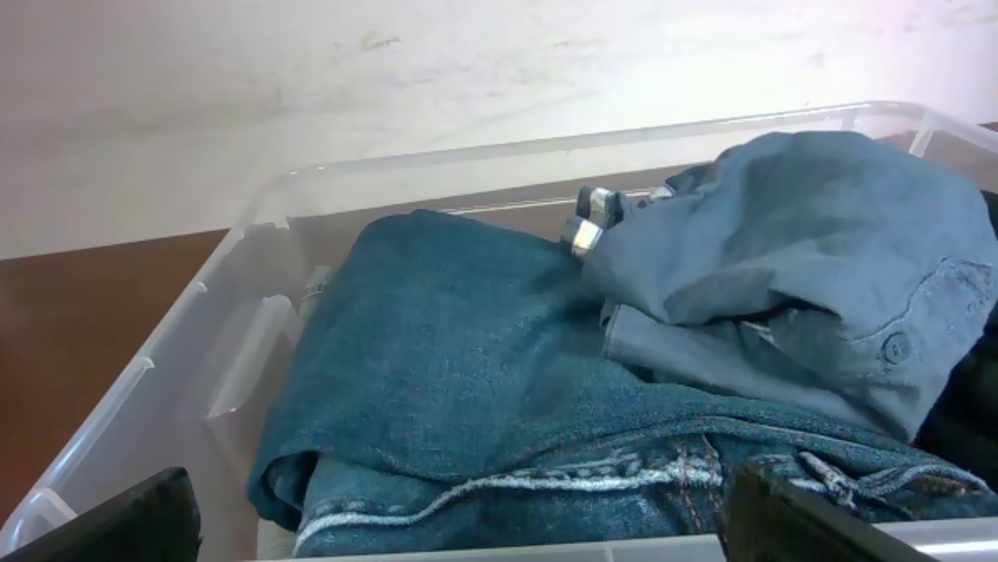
* **range to the lighter denim at (798,251) from gripper tips:** 0.17 meters.
* **depth of the jeans at (463,385):** 0.22 meters.
